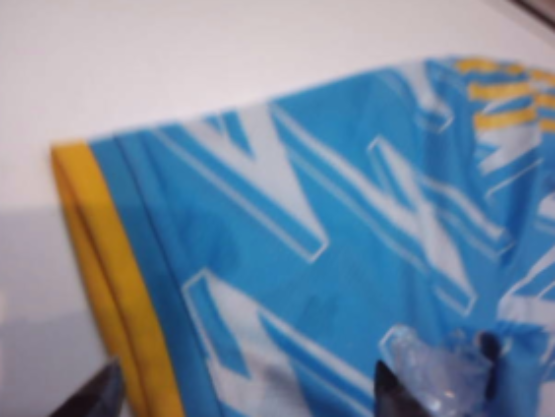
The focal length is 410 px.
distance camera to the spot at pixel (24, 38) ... 150mm
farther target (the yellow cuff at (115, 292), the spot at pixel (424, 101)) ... the spot at pixel (424, 101)
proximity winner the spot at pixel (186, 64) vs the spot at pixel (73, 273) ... the spot at pixel (73, 273)
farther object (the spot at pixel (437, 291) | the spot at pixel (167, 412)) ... the spot at pixel (437, 291)
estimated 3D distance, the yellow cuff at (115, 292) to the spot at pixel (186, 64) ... 98mm
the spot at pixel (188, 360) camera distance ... 146mm
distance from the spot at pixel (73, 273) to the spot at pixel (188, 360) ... 48mm
